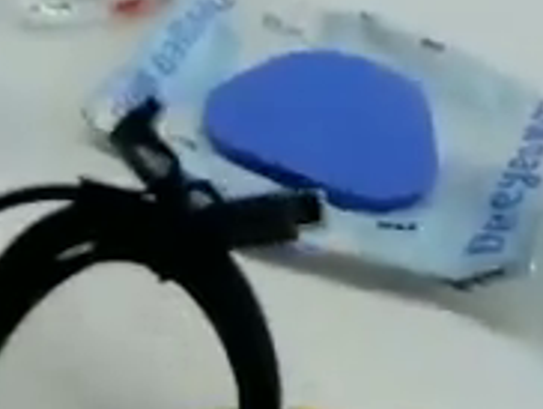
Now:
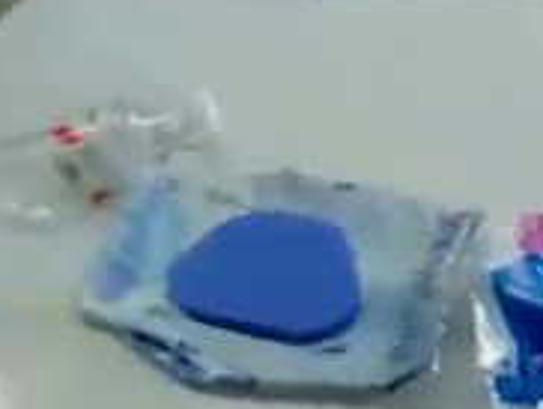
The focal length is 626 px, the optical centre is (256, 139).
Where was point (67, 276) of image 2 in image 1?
[81, 83]
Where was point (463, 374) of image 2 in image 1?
out of view
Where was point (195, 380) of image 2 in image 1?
hidden
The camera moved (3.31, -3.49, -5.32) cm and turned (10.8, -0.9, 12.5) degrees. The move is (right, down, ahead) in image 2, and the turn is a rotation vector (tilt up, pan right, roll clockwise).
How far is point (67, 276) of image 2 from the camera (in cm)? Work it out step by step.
In image 1: (81, 83)
Lens distortion: too large to triangulate
Depth by eye ≈ 39.4 cm
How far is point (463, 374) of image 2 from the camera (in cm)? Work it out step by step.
In image 1: out of view, so can't triangulate
Depth by eye ≈ 25.3 cm
